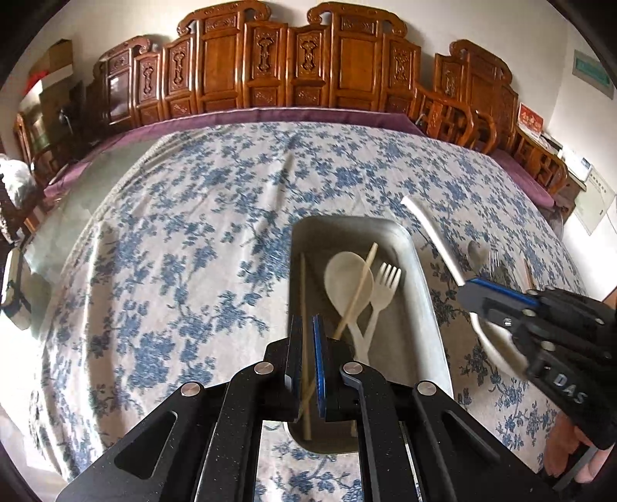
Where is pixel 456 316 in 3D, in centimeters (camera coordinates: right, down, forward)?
(17.0, 6.1, 23.0)

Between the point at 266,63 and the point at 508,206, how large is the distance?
1.196 metres

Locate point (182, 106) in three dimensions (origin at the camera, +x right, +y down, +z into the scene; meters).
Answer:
(-0.692, -0.861, 0.961)

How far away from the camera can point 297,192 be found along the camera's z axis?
35.1cm

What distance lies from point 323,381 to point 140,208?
1.327 feet

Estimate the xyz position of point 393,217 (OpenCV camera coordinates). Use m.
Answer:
(0.123, -0.066, 0.325)

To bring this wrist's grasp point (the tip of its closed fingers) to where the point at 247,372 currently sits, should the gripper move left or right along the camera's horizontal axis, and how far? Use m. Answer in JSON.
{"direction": "left", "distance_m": 0.022}

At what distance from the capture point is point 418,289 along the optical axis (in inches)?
7.97

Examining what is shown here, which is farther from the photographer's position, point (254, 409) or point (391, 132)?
point (391, 132)

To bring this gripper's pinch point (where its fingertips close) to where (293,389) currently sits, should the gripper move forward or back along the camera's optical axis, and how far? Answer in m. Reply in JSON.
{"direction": "back", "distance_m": 0.057}

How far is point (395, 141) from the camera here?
0.515 metres

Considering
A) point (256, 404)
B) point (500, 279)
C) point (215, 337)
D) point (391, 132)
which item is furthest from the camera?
point (391, 132)

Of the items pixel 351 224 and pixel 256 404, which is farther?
pixel 351 224

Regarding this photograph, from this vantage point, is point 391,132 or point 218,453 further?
point 391,132

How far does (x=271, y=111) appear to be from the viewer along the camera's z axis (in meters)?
0.933

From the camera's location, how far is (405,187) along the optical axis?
1.248 feet

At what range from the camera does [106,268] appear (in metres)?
0.243

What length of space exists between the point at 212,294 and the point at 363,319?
15.7 cm

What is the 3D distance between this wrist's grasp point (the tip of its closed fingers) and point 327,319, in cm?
9.8

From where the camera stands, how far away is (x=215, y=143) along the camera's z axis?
0.468 m

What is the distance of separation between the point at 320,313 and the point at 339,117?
97.3 cm

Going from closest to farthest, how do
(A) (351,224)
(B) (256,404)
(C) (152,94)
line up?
1. (B) (256,404)
2. (A) (351,224)
3. (C) (152,94)

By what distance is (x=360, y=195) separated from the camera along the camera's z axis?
353 millimetres

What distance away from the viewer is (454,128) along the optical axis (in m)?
0.688

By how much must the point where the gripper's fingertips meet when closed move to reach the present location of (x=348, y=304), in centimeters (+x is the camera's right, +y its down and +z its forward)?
(3.7, 0.3, 8.2)

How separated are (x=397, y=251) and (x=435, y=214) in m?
0.157

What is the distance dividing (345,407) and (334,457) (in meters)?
0.139
